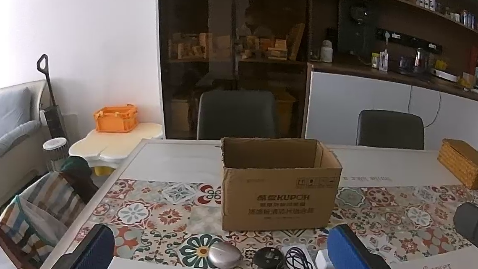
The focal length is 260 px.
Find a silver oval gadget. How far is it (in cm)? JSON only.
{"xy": [224, 257], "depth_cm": 42.7}
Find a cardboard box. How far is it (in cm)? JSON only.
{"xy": [278, 183], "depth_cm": 46.1}
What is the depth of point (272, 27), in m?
1.296
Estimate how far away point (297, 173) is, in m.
0.452
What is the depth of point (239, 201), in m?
0.482
